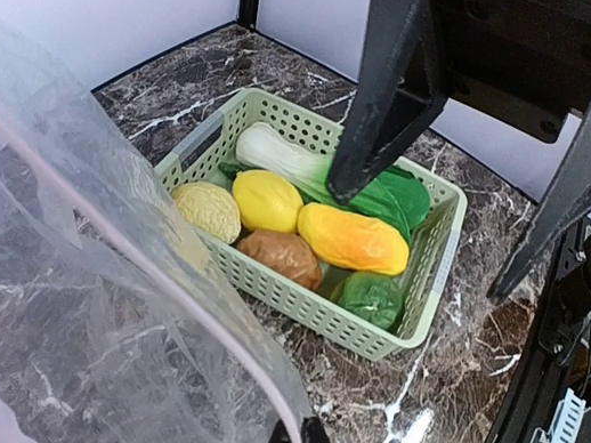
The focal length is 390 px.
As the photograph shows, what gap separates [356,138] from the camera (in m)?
0.115

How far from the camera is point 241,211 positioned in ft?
1.311

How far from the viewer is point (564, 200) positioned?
8.2 cm

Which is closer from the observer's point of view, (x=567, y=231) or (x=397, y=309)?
(x=397, y=309)

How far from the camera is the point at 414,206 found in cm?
40.1

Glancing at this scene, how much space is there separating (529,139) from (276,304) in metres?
0.502

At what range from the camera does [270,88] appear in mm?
598

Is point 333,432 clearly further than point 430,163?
No

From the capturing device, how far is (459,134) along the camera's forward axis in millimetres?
650

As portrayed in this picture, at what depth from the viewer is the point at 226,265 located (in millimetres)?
357

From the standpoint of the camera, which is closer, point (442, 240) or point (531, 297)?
point (442, 240)

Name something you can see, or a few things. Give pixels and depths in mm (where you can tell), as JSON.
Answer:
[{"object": "pinkish zipper", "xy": [226, 337]}, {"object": "basket", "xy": [312, 315], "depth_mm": 356}]

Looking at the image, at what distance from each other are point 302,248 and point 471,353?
230 mm

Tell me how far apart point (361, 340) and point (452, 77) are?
260 millimetres

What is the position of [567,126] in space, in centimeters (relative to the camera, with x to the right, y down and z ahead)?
(43.6, -15.3, 51.1)

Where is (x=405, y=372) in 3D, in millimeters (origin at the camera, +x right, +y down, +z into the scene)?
(114, 156, 374)

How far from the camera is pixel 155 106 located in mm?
536

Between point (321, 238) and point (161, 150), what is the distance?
0.834 feet
